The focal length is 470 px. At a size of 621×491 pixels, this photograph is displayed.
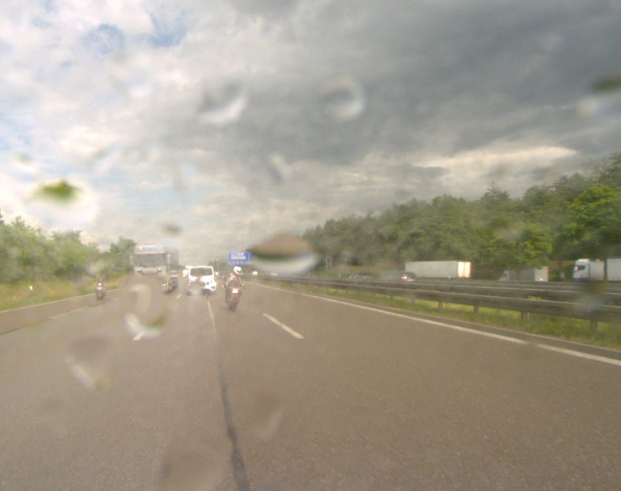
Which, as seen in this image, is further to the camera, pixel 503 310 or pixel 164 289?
pixel 164 289

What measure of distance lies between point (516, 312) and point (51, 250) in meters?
52.1

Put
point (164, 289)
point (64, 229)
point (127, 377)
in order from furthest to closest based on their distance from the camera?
point (64, 229), point (164, 289), point (127, 377)

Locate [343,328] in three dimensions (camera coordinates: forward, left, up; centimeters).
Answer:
(1337, -69, -228)

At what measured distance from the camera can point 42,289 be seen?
3884 centimetres

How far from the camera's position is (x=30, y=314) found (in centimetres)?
1772

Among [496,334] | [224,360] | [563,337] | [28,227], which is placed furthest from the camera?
[28,227]

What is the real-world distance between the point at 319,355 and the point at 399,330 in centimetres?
417

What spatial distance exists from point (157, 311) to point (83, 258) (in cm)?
3965

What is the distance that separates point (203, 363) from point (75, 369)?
90.5 inches

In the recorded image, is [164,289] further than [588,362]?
Yes

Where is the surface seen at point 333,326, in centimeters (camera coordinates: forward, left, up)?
(1384, -44, -230)

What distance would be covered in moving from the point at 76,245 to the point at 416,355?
55.7 metres

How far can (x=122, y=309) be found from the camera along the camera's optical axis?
66.2 ft

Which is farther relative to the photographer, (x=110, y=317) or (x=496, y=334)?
(x=110, y=317)

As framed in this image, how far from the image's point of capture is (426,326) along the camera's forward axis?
45.1 ft

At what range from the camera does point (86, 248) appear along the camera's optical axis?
201ft

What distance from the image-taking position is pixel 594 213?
1911 inches

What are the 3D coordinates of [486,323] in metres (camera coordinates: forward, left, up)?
(13.48, -4.18, -2.05)

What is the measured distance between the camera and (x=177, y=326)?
13.6m

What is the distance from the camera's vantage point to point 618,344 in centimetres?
1006

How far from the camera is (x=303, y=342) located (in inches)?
424

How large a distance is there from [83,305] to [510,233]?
5385cm
